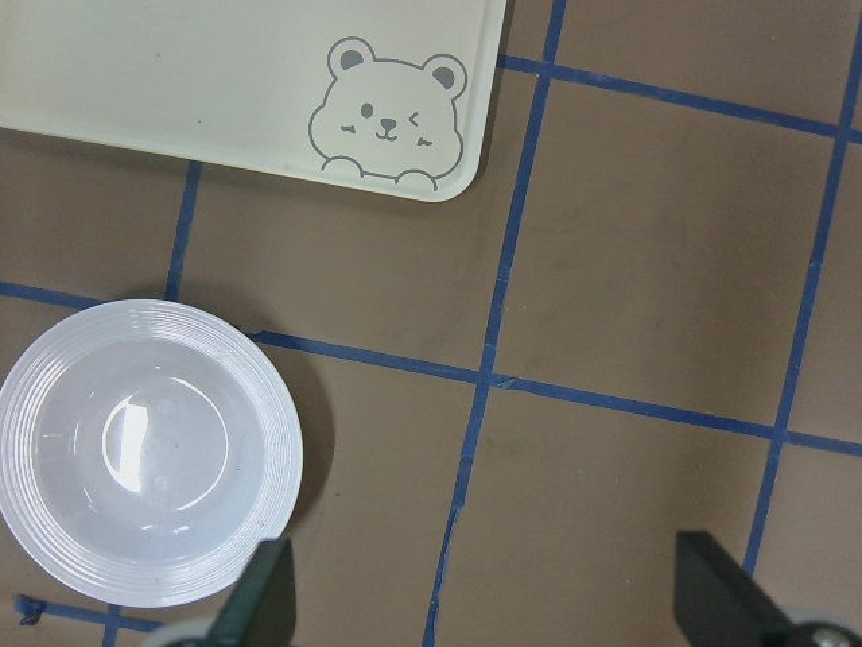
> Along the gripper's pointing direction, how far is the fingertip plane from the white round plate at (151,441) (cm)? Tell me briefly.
Something like 31.0 centimeters.
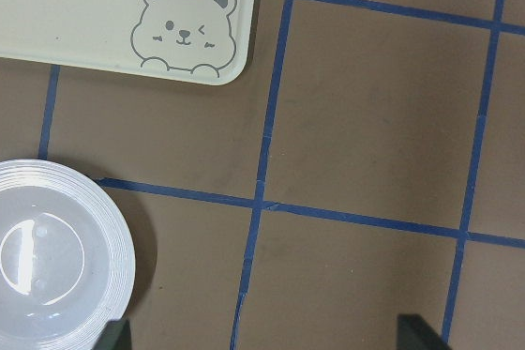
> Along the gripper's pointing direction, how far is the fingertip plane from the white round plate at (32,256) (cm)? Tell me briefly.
Something like 31.9 centimeters.
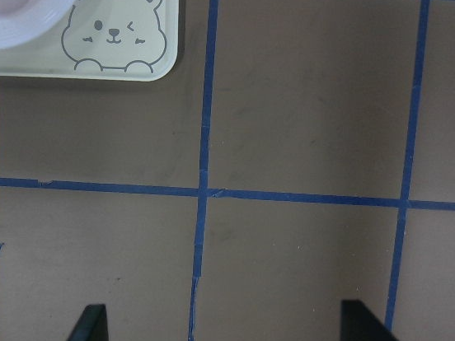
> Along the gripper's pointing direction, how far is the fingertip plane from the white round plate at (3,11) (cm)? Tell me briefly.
Something like 27.9 centimeters.
